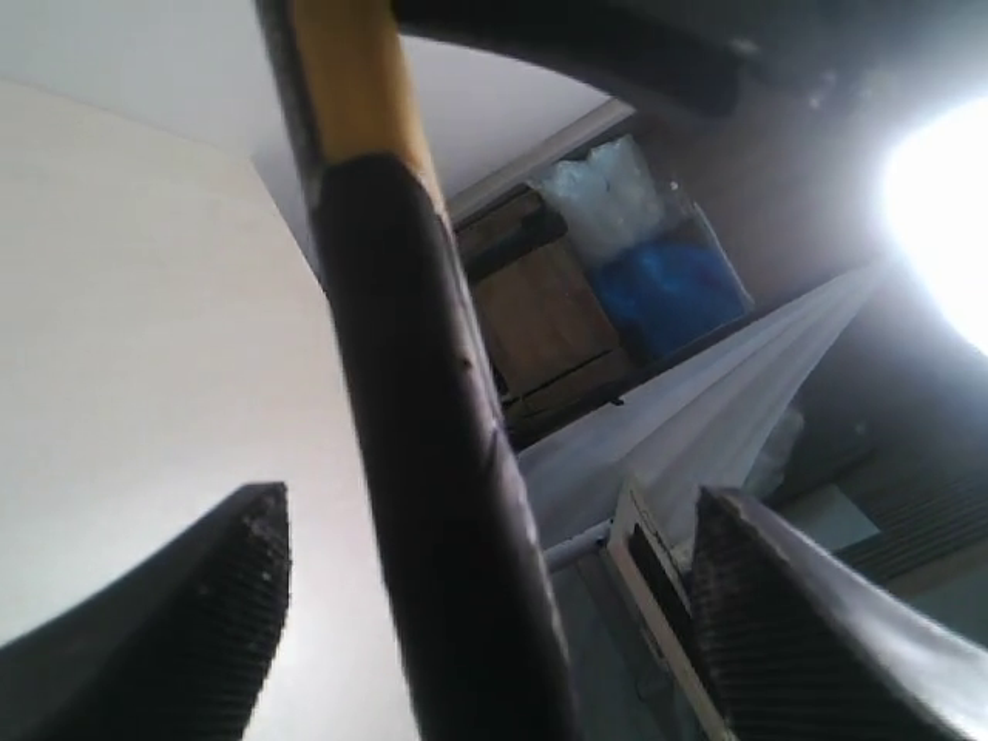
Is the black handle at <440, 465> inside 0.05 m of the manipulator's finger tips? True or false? True.
